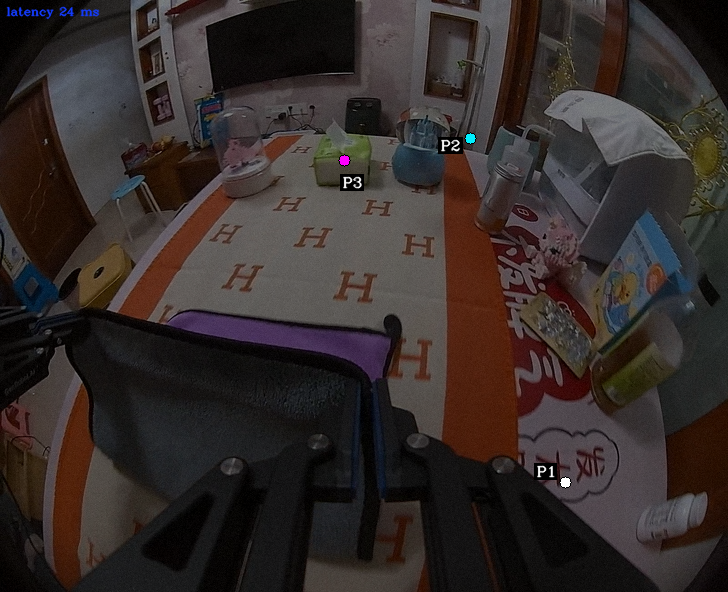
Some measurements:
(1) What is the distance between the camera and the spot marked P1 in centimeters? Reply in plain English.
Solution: Seen from the camera, the spot marked P1 lies at a depth of 18.8 centimeters.
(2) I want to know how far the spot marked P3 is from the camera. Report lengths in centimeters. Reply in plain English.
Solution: Along the camera's viewing axis, the spot marked P3 is 43.1 centimeters out.
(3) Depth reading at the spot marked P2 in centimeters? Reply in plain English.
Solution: The spot marked P2 lies at roughly 147.6 centimeters from the camera.
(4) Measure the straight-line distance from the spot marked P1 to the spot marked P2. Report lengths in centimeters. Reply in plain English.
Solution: The distance of the spot marked P1 from the spot marked P2 is about 190.1 centimeters.
